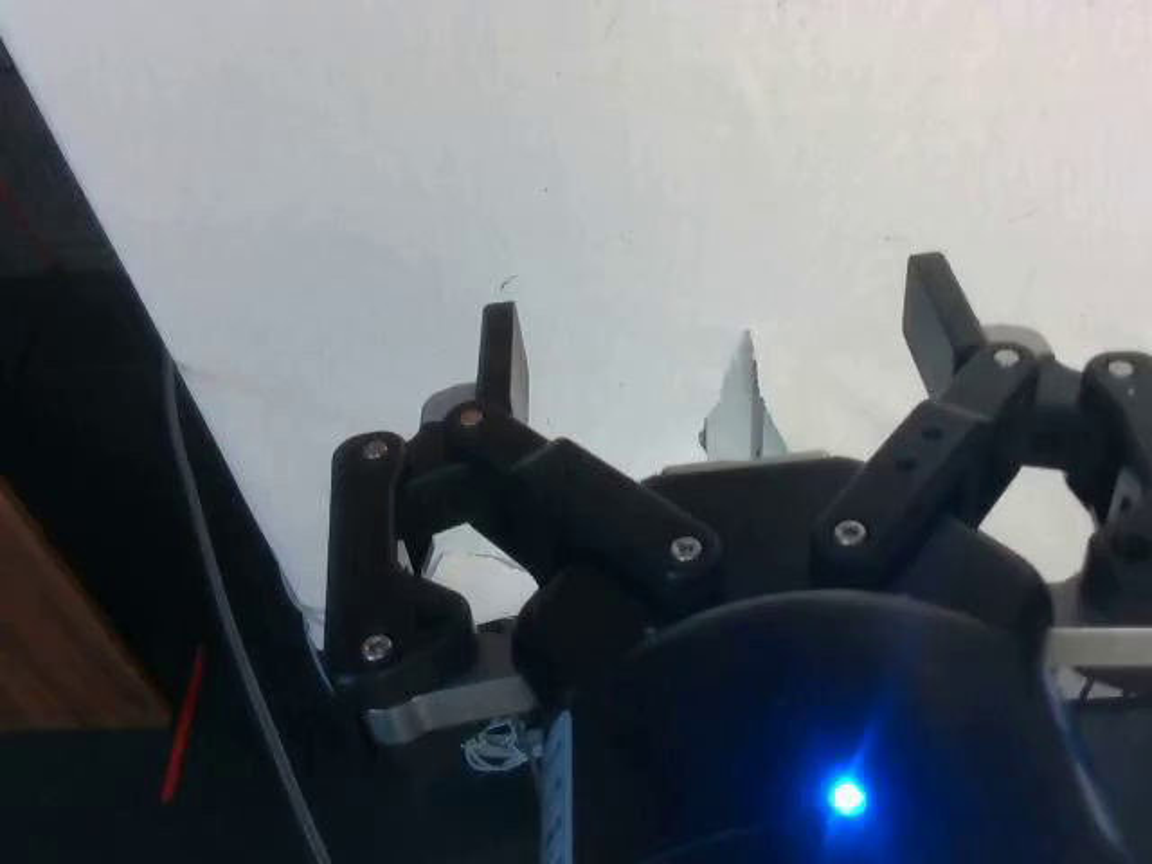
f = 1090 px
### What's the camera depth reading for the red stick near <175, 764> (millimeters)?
1151 millimeters.

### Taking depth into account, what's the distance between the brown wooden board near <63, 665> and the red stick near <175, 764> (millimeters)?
154 millimeters.

